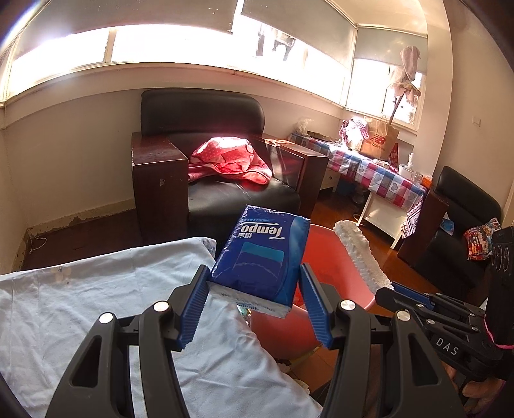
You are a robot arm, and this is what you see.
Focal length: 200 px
Report the depth value at the blue tissue pack at (256, 272). Answer in centimeters.
11.5

How much is the width of the blue tissue pack at (256, 272) in centimeters?
5.0

Say which is more distant from the camera: the black armchair at (179, 119) or the round pink plastic bucket at (288, 338).
black armchair

